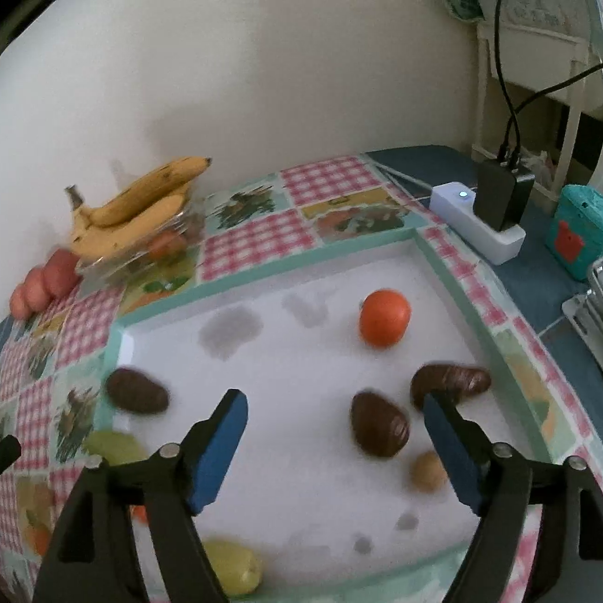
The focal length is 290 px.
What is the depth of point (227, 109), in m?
0.308
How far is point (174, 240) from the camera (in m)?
0.284
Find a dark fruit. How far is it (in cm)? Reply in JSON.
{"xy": [380, 426], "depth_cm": 14.3}
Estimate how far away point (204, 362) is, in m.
0.208
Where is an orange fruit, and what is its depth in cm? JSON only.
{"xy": [385, 311], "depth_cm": 17.9}
